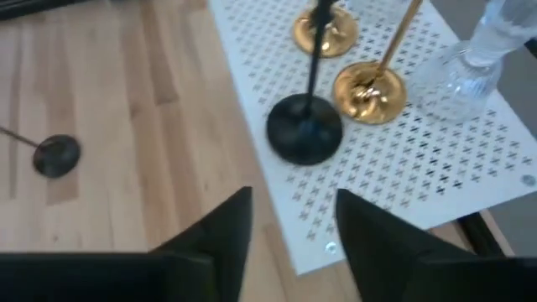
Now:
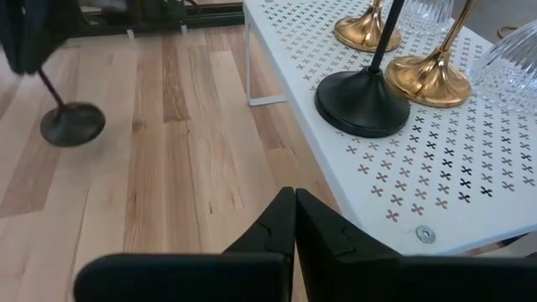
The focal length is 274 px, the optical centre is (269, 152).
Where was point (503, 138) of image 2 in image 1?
[417, 155]
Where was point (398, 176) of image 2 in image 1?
[323, 201]
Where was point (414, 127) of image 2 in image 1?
[346, 150]
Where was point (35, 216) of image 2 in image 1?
[74, 203]
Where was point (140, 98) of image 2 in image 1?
[130, 80]
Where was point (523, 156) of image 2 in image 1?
[427, 172]
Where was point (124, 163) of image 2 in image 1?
[130, 150]
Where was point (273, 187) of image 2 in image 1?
[255, 163]
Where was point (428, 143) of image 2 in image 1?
[353, 166]
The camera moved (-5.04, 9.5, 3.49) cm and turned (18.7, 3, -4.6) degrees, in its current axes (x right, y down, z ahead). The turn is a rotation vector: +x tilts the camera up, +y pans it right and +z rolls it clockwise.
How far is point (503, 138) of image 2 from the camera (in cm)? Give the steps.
Same point in image 1: (417, 155)
Lens distortion: small
Corrected for the turn = (417, 155) rotated by (-18.7, -3, 4.6) degrees = (403, 259)
Shift in y = 259 − 138 = 121 px
Pixels from centre = 259 − 152 = 107 px
Depth = (focal length × move down − pixels from centre × move ahead) ÷ shift = (274 × 9.5 − 107 × 3.49) ÷ 121 = (2603 − 373.43) ÷ 121 = 2229.57 ÷ 121 = 18.4 cm
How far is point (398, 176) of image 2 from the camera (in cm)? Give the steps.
Same point in image 1: (323, 201)
Lens distortion: small
Corrected for the turn = (323, 201) rotated by (-18.7, -3, 4.6) degrees = (305, 306)
Shift in y = 306 − 176 = 130 px
Pixels from centre = 306 − 152 = 154 px
Depth = (focal length × move down − pixels from centre × move ahead) ÷ shift = (274 × 9.5 − 154 × 3.49) ÷ 130 = (2603 − 537.46) ÷ 130 = 2065.54 ÷ 130 = 15.9 cm
